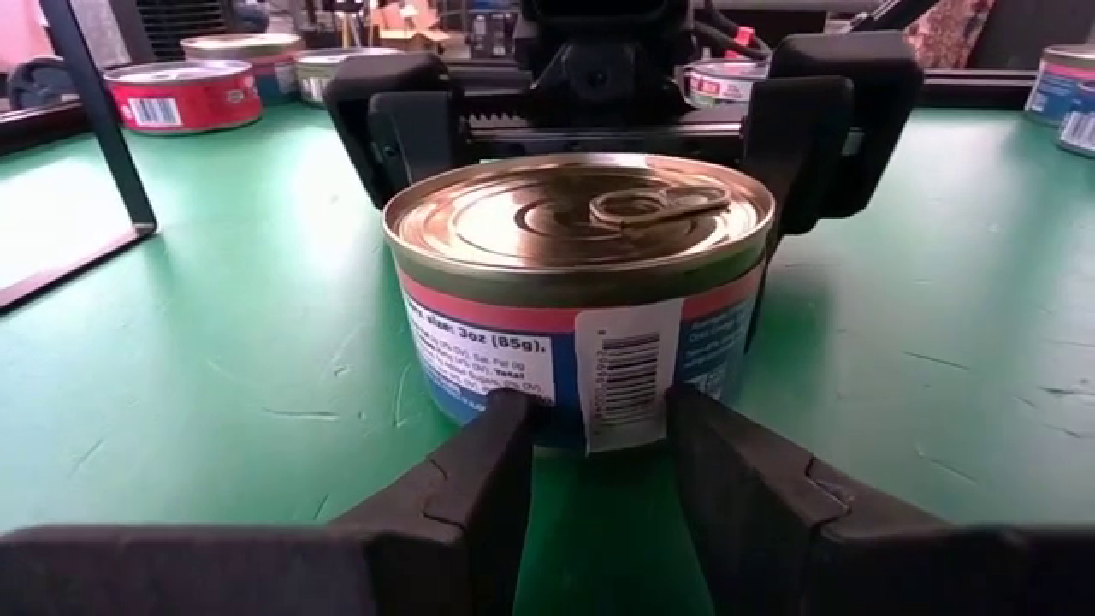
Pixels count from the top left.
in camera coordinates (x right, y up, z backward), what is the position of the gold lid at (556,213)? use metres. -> (0.001, 0.023, -0.126)
